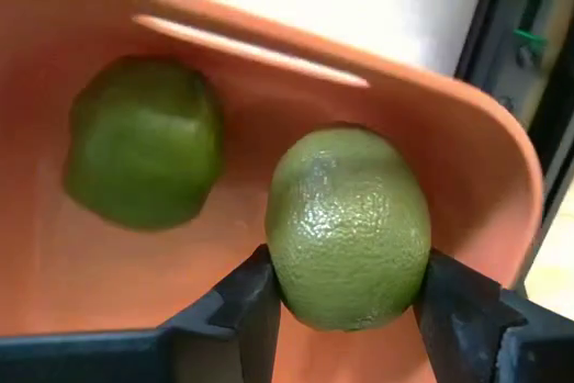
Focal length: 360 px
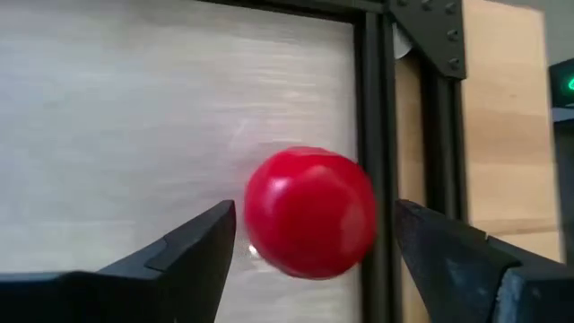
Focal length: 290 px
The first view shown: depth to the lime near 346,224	8 centimeters
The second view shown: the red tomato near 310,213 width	6 centimeters
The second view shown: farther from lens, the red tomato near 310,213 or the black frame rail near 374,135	The black frame rail
